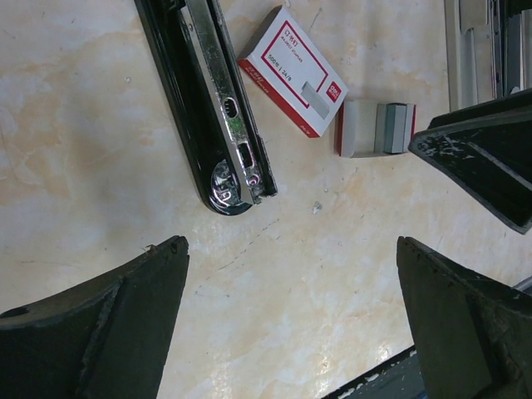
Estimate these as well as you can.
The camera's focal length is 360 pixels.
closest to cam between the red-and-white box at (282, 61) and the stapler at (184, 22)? the stapler
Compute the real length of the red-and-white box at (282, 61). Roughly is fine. 7 cm
